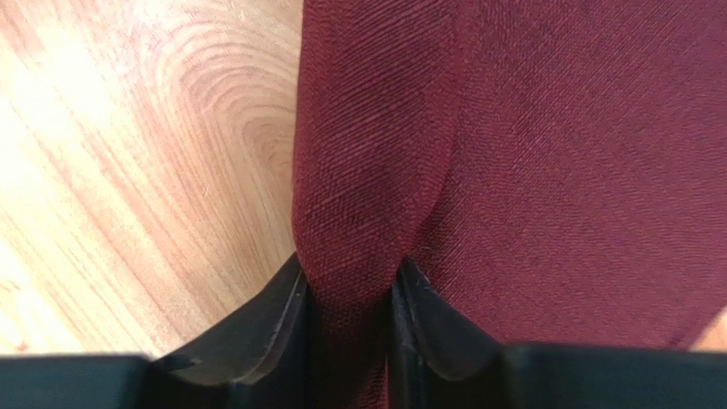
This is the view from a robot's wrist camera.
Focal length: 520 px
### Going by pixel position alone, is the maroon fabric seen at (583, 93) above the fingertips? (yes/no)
Yes

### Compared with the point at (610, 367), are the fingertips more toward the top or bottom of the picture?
Top

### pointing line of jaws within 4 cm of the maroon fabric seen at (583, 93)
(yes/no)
No

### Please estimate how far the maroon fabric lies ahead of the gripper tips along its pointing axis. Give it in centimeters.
4.6 cm

